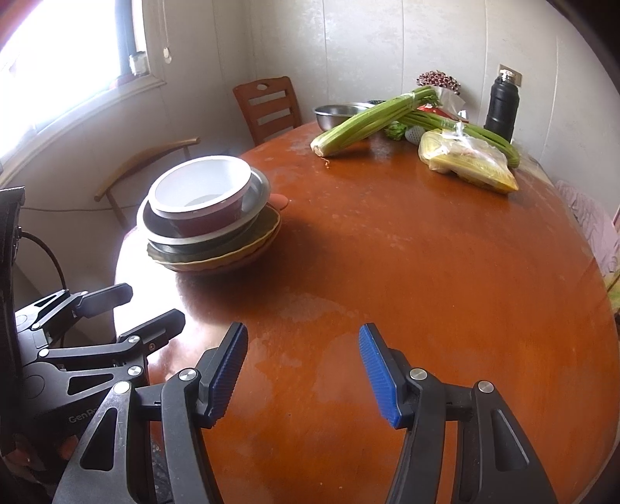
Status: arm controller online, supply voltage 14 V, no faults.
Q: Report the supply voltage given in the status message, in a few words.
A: 14 V
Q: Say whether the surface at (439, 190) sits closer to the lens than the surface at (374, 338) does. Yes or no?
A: no
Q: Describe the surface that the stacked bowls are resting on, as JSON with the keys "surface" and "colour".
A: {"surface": "table", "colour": "reddish-brown"}
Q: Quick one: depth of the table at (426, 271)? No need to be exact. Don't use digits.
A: nine inches
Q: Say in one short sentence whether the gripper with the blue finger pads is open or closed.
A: The gripper is open.
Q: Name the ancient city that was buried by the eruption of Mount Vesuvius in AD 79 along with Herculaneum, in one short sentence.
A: The city was Pompeii.
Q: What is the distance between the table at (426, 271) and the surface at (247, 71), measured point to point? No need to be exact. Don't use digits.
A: fifty-nine inches
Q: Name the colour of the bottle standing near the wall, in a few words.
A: Mostly black.
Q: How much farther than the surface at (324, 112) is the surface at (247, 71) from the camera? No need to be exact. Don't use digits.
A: twenty inches
